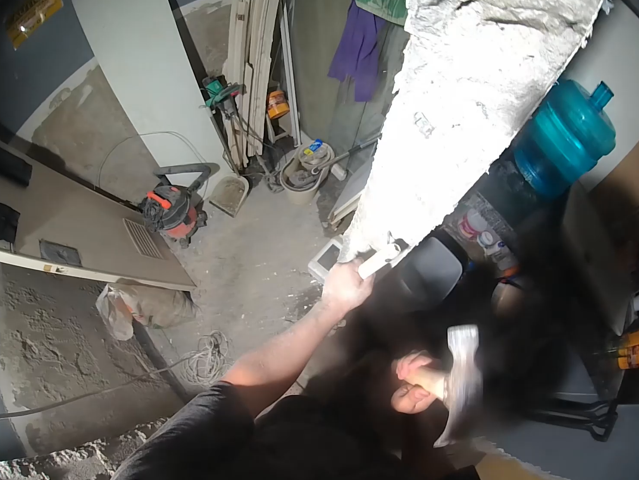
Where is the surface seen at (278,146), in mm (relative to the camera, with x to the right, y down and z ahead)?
(-321, -734, 1977)

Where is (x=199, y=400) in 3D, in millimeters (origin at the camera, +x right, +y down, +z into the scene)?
(-158, 209, 276)

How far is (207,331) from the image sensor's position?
143.9 cm

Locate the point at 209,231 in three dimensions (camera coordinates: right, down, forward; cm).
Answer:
(-74.4, -6.1, 168.6)

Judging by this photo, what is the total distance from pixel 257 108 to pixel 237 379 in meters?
1.72

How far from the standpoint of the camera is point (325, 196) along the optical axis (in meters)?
1.82

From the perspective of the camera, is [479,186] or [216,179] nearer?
[479,186]

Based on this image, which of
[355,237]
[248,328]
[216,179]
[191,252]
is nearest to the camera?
[355,237]

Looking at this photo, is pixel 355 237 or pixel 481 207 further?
pixel 481 207

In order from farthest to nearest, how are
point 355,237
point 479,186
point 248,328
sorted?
point 248,328
point 479,186
point 355,237

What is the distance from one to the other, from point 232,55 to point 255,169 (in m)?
0.88

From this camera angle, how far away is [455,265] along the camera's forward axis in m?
1.16

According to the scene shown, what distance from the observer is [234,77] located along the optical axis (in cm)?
131.4

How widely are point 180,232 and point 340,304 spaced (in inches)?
57.49

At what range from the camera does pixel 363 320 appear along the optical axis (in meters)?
1.48

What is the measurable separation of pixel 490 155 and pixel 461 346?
0.19 m

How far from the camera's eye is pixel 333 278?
482 millimetres

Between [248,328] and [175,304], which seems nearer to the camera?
[175,304]

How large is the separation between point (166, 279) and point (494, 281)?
6.371 feet

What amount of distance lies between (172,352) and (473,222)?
6.558 ft

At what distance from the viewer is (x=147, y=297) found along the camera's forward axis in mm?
1015

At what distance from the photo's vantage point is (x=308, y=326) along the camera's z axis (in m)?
0.43

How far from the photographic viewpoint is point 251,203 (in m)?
1.80
